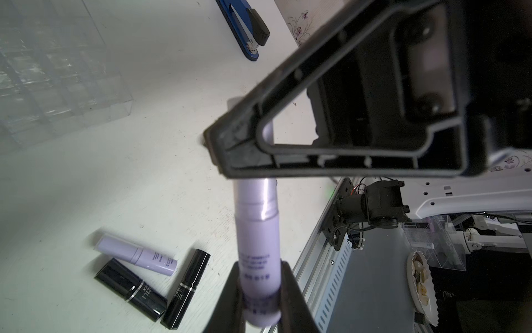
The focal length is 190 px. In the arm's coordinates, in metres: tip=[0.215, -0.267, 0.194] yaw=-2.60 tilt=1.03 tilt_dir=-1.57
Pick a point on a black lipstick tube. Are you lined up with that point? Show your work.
Black lipstick tube: pixel (178, 305)
Spot straight below the gripper: (165, 252)
Error right in the picture ≈ 0.017 m
Error up in the picture ≈ -0.051 m
Picture right, in the arm's axes = (cos(yaw), sin(yaw)) = (cos(-2.60), sin(-2.60)) = (-0.857, -0.516)
Picture up, in the arm's axes = (-sin(yaw), cos(yaw)) = (0.516, -0.857)
Move = error right × picture right + error up × picture up = 0.017 × (-0.857, -0.516) + (-0.051) × (0.516, -0.857) = (-0.041, 0.035) m
New position = tip + move = (0.215, -0.267) + (-0.041, 0.035) = (0.174, -0.232) m
Distance to move = √((-0.041)² + 0.035²) = 0.054 m
Lined up (within 0.02 m)? 0.054 ≥ 0.02, so no
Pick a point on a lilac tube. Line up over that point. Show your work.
Lilac tube: pixel (117, 247)
Spot straight below the gripper: (165, 252)
Error right in the picture ≈ -0.049 m
Error up in the picture ≈ 0.005 m
Picture right, in the arm's axes = (cos(yaw), sin(yaw)) = (cos(-2.60), sin(-2.60)) = (-0.857, -0.516)
Picture up, in the arm's axes = (-sin(yaw), cos(yaw)) = (0.516, -0.857)
Move = error right × picture right + error up × picture up = -0.049 × (-0.857, -0.516) + 0.005 × (0.516, -0.857) = (0.045, 0.021) m
New position = tip + move = (0.215, -0.267) + (0.045, 0.021) = (0.260, -0.246) m
Distance to move = √(0.045² + 0.021²) = 0.050 m
Lined up already (within 0.02 m)? 0.050 ≥ 0.02, so no
